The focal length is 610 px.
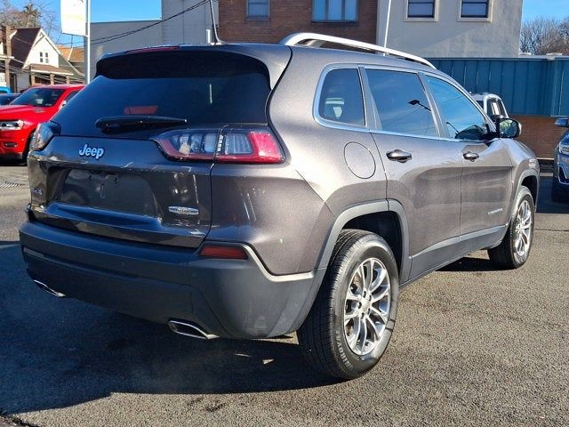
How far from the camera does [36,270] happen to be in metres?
3.55

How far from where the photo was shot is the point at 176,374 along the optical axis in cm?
360

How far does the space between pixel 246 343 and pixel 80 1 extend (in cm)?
1553

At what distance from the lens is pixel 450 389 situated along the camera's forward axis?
3406mm

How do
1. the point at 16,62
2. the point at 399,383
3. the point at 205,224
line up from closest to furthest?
1. the point at 205,224
2. the point at 399,383
3. the point at 16,62

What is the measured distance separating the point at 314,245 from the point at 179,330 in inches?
31.7

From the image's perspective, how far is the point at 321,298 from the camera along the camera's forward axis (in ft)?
10.7

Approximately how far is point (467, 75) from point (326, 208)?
17.1m

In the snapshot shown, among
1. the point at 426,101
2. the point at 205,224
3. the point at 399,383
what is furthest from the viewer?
the point at 426,101

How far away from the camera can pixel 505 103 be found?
18.9 m

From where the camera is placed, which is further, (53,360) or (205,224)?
(53,360)

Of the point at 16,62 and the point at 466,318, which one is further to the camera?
the point at 16,62

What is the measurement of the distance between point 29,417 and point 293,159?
1865 mm

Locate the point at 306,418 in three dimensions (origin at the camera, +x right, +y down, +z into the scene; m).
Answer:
(0.11, 1.03, 3.08)

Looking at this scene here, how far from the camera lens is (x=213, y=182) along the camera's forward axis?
9.48 feet

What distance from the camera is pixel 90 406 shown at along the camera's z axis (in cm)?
320

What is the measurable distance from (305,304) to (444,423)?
91 cm

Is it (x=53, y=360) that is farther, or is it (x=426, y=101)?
(x=426, y=101)

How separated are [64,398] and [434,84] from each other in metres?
3.36

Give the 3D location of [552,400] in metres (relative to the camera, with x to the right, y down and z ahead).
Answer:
(1.44, 1.01, 3.28)

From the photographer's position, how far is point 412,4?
24312 mm

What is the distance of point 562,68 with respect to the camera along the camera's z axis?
59.3 feet

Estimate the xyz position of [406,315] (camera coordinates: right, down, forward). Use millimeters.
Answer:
(926, 771, 4625)
